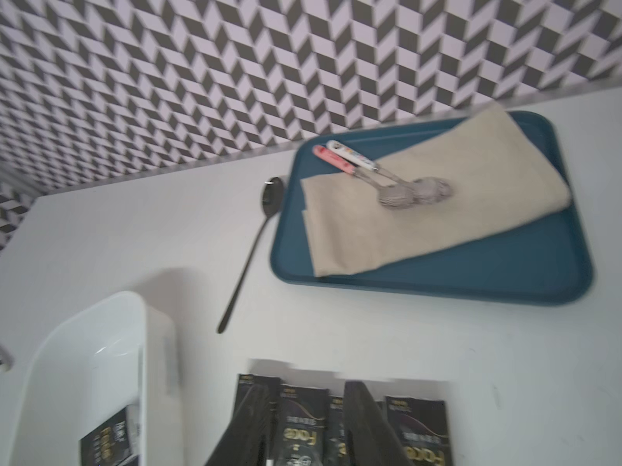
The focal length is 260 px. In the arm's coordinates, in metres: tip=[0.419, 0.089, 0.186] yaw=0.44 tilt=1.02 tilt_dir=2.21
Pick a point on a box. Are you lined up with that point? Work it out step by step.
Box: at (416, 418)
Going straight down, the gripper lands at: (340, 398)
Error right in the picture: about 0.056 m
Error up in the picture: about -0.012 m
Picture right, in the arm's axes = (cos(yaw), sin(yaw)) = (cos(0.44), sin(0.44)) = (0.905, 0.426)
Picture up, in the arm's axes = (-sin(yaw), cos(yaw)) = (-0.426, 0.905)
Move = error right * picture right + error up * picture up = 0.056 * (0.905, 0.426) + (-0.012) * (-0.426, 0.905) = (0.056, 0.013) m
Target = tip + move = (0.419, 0.089) + (0.056, 0.013) = (0.475, 0.102) m
Length of the move = sqrt(0.056^2 + 0.013^2) = 0.057 m
Lined up (within 0.02 m)? 0.057 >= 0.02, so no
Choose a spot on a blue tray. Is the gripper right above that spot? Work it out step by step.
Blue tray: at (530, 264)
Going straight down, the gripper lands at: (340, 398)
Error right in the picture: about 0.180 m
Error up in the picture: about 0.100 m
Picture right, in the arm's axes = (cos(yaw), sin(yaw)) = (cos(0.44), sin(0.44)) = (0.905, 0.426)
Picture up, in the arm's axes = (-sin(yaw), cos(yaw)) = (-0.426, 0.905)
Move = error right * picture right + error up * picture up = 0.180 * (0.905, 0.426) + 0.100 * (-0.426, 0.905) = (0.120, 0.167) m
Target = tip + move = (0.419, 0.089) + (0.120, 0.167) = (0.539, 0.256) m
Length of the move = sqrt(0.120^2 + 0.167^2) = 0.206 m
Lined up (within 0.02 m)? 0.206 >= 0.02, so no
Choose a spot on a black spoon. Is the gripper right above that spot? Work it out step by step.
Black spoon: at (274, 186)
Going straight down, the gripper lands at: (340, 398)
Error right in the picture: about -0.065 m
Error up in the picture: about 0.238 m
Picture right, in the arm's axes = (cos(yaw), sin(yaw)) = (cos(0.44), sin(0.44)) = (0.905, 0.426)
Picture up, in the arm's axes = (-sin(yaw), cos(yaw)) = (-0.426, 0.905)
Move = error right * picture right + error up * picture up = -0.065 * (0.905, 0.426) + 0.238 * (-0.426, 0.905) = (-0.160, 0.188) m
Target = tip + move = (0.419, 0.089) + (-0.160, 0.188) = (0.259, 0.277) m
Length of the move = sqrt((-0.160)^2 + 0.188^2) = 0.247 m
Lined up (within 0.02 m)? 0.247 >= 0.02, so no
